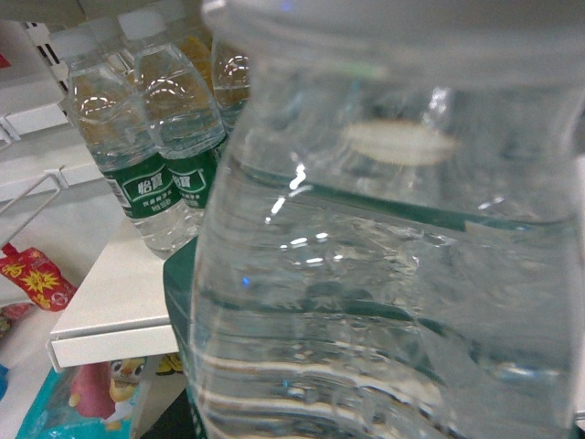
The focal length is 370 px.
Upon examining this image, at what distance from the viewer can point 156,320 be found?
0.335m

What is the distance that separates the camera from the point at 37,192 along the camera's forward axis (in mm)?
618

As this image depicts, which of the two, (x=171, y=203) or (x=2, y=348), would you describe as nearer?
(x=171, y=203)

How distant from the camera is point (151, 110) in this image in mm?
292

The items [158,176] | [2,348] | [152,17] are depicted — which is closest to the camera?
[152,17]

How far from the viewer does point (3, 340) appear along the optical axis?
72.8 cm

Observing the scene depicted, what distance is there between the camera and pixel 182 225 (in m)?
0.380

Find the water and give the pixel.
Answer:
[385, 273]

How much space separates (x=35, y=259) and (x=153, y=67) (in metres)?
0.597

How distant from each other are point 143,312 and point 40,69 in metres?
0.432

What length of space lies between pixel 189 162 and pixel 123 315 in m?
0.162

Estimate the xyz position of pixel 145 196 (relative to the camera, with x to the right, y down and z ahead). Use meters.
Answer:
(-0.145, -0.031, 0.342)

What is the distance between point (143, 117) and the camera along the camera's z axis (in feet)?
0.980

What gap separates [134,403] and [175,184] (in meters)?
0.355

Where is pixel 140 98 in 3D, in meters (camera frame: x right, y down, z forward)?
(-0.127, -0.105, 0.289)

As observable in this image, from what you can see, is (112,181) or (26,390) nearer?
(112,181)

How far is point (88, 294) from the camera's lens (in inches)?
15.22

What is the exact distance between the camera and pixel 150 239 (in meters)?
0.377
